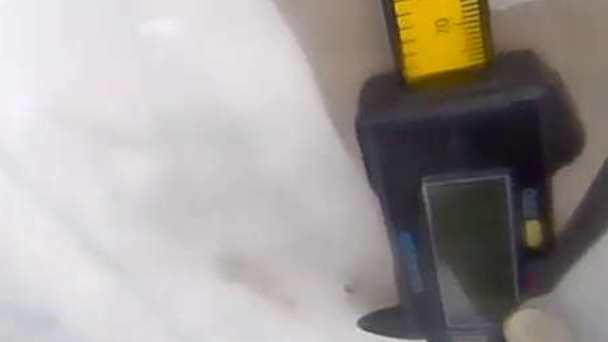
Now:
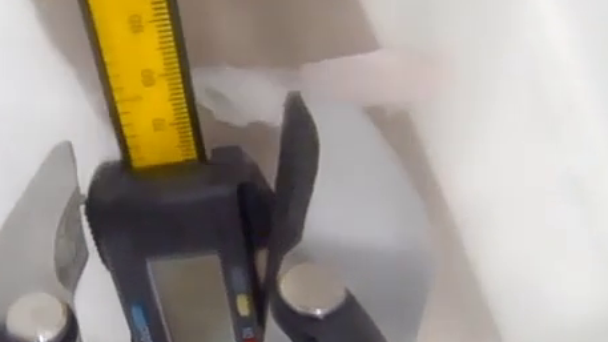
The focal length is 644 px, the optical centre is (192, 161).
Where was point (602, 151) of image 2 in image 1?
out of view
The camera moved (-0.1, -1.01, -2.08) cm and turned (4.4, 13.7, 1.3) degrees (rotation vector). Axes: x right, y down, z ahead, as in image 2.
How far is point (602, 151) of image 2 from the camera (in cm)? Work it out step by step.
Match in image 1: out of view, so can't triangulate
Estimated depth ≈ 14.1 cm
